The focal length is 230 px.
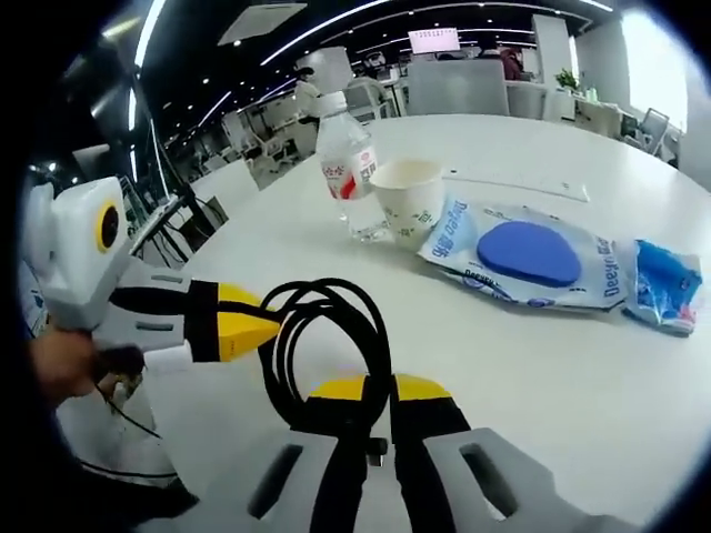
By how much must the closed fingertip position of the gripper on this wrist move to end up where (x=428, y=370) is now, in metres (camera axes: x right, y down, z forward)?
(0.032, 0.023, 0.044)

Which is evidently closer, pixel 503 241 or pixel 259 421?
pixel 259 421

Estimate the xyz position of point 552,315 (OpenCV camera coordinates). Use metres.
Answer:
(0.160, 0.040, 0.164)

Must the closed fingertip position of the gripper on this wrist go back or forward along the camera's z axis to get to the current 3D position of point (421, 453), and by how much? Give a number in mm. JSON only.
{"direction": "back", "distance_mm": 72}

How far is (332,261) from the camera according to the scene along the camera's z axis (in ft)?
0.972

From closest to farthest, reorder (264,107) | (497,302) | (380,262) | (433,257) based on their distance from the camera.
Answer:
(497,302)
(433,257)
(380,262)
(264,107)

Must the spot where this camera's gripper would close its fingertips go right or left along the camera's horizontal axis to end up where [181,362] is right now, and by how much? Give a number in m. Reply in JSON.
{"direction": "left", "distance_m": 0.121}

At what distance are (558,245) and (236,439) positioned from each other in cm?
37.8

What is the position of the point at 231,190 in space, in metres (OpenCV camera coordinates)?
(-1.262, -0.723, 1.732)

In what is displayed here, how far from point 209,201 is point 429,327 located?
2.137 metres

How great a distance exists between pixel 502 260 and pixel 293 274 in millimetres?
249

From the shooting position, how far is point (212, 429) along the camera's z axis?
0.165 metres

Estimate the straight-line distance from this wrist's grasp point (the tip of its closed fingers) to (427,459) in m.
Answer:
0.077

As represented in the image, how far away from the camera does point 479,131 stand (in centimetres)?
53.2

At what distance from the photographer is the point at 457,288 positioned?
0.713 ft

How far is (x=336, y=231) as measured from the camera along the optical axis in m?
0.342

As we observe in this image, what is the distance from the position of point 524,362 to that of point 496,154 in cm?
42.8

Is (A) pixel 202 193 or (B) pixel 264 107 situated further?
(B) pixel 264 107

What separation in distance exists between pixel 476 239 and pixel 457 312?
88 millimetres

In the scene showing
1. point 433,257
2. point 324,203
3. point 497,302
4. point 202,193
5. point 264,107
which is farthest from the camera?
point 264,107

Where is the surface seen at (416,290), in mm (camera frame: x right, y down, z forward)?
(42, 19, 230)

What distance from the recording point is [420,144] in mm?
526

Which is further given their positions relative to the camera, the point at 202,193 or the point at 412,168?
the point at 202,193

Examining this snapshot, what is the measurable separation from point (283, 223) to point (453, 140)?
45.3 centimetres

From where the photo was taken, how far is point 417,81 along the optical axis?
0.797 metres

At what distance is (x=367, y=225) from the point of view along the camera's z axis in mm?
290

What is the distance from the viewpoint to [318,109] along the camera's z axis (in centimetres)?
19.2
